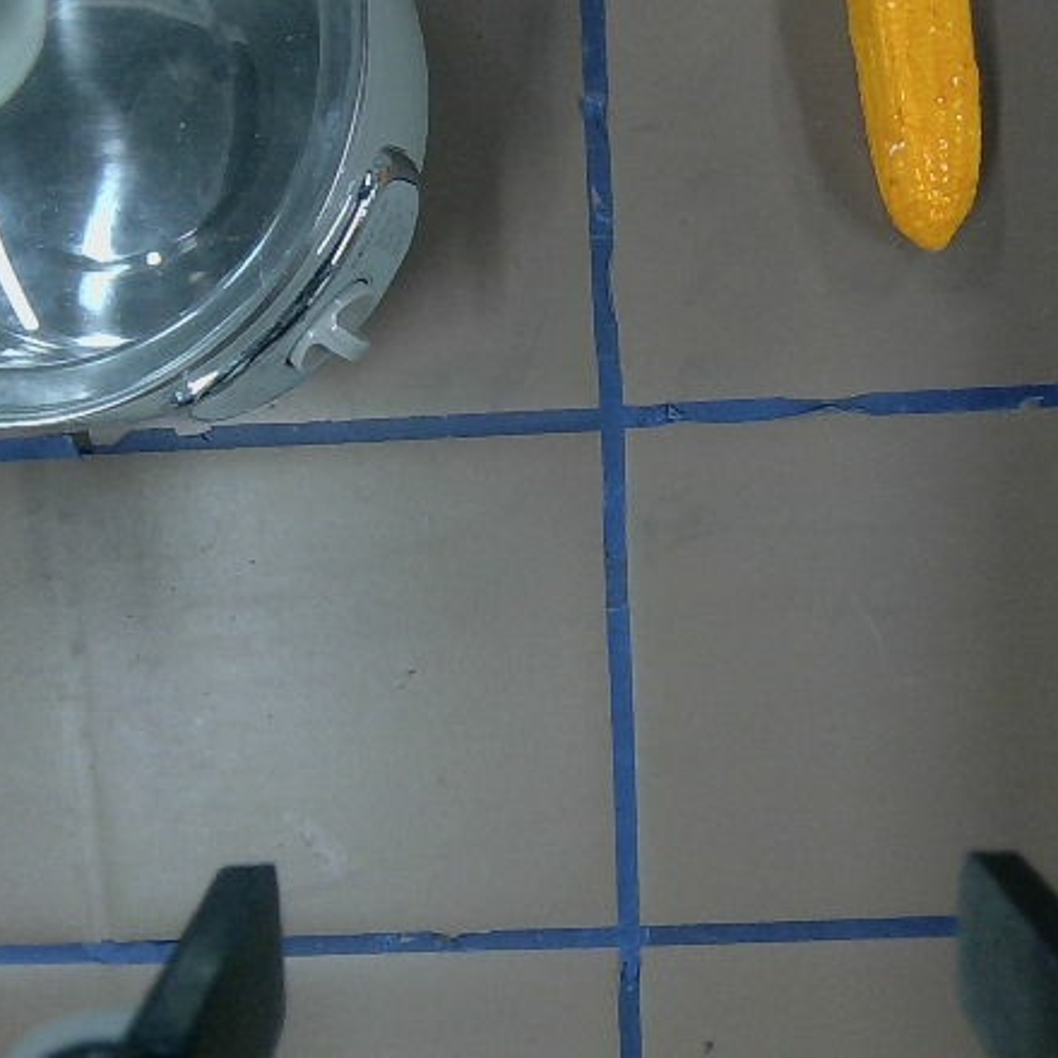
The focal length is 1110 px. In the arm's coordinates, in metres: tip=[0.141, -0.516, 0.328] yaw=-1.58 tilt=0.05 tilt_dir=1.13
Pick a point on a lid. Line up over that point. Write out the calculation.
Lid: pixel (56, 126)
Going straight down, the gripper lands at: (591, 558)
Offset right in the image ≈ -0.189 m
Offset up in the image ≈ 0.170 m
Image right, in the arm's axes = (cos(yaw), sin(yaw)) = (cos(-1.58), sin(-1.58)) = (-0.009, -1.000)
Image up, in the arm's axes = (-sin(yaw), cos(yaw)) = (1.000, -0.009)
Move = offset right × image right + offset up × image up = -0.189 × (-0.009, -1.000) + 0.170 × (1.000, -0.009) = (0.172, 0.187) m
Target = tip + move = (0.141, -0.516) + (0.172, 0.187) = (0.313, -0.329) m
Length of the move = √(0.172² + 0.187²) = 0.254 m
Already lined up (within 0.02 m)? 0.254 ≥ 0.02, so no
